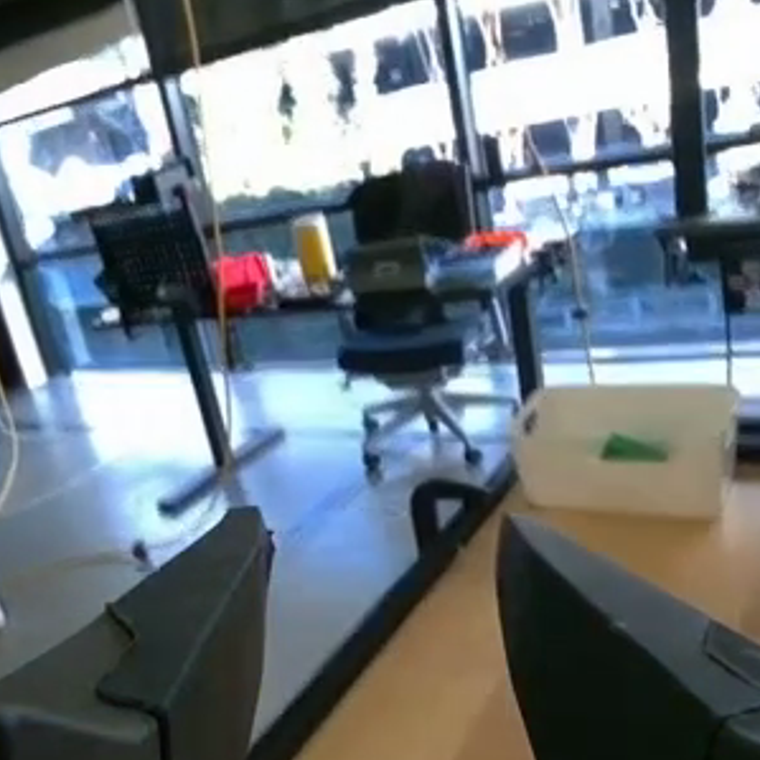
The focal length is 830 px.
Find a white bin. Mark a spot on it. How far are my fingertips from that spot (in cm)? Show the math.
Where the fingertips would meet: pixel (386, 552), depth ~ 11.0 cm
White bin: pixel (672, 415), depth ~ 83.1 cm
Forward = object depth - fingertip depth = 83.1 - 11.0 = 72.1 cm
Right of the fingertips ~ 35.6 cm
Down from the fingertips ~ -1.2 cm
Straight-line distance = sqrt(forward**2 + right**2 + down**2) = sqrt(72.1**2 + 35.6**2 + (-1.2)**2) = 80.4 cm
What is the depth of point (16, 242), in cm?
535.0
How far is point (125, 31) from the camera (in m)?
4.327
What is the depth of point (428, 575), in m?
0.732
